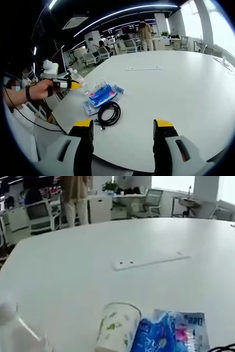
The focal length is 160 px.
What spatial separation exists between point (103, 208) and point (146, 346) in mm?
3084

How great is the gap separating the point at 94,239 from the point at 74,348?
53.6cm

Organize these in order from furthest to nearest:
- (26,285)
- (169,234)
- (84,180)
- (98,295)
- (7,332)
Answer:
(84,180) > (169,234) > (26,285) > (98,295) > (7,332)

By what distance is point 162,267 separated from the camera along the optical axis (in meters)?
0.47

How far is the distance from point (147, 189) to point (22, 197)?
434.5 centimetres

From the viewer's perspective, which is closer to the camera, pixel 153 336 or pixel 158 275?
pixel 153 336

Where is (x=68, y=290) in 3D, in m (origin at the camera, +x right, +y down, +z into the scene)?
(-0.128, 0.064, 0.394)

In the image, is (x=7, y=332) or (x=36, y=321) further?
(x=36, y=321)

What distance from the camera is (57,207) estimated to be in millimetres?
2626

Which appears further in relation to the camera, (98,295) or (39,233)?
(39,233)

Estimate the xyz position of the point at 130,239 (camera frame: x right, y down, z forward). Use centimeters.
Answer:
(5.5, -11.1, 70.3)

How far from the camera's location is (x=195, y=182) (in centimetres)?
268.0

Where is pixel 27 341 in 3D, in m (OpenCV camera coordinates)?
(-0.088, 0.066, 0.120)

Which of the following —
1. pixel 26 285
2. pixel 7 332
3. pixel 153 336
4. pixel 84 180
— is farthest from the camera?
pixel 84 180

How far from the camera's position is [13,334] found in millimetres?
112

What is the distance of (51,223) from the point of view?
93.00 inches

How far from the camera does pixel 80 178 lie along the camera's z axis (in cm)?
220.9

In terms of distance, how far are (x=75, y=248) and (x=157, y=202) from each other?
106.91 inches

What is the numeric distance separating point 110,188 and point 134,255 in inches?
129.77

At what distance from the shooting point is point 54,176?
2.64m

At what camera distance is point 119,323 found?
0.710 feet

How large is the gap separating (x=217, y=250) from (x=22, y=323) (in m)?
0.73

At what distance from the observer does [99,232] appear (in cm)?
81.1
